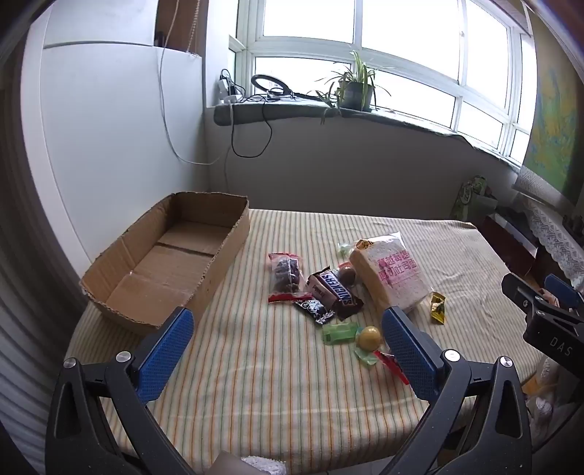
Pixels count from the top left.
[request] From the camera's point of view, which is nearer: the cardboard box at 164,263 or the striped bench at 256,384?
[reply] The striped bench.
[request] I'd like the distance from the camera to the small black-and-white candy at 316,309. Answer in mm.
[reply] Approx. 264 millimetres.
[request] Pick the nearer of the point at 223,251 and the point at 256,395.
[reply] The point at 256,395.
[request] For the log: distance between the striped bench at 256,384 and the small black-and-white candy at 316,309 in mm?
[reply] Approx. 116 millimetres.
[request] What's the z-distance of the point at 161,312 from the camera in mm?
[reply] Approx. 245 millimetres.
